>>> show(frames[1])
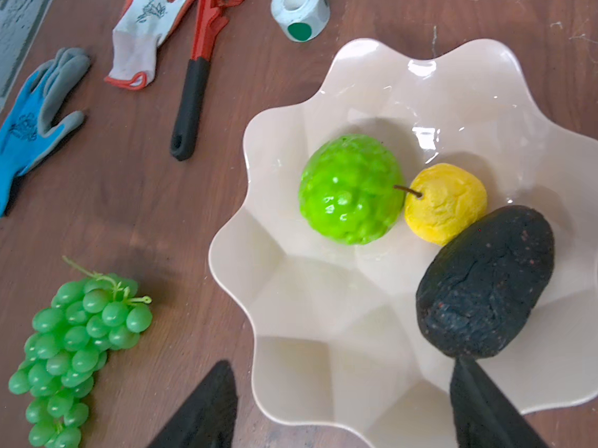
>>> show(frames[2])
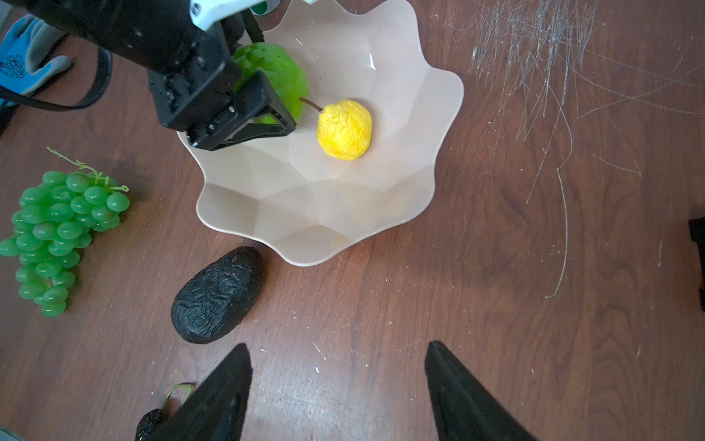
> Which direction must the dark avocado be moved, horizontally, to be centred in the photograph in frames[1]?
left
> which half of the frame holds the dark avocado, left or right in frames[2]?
left
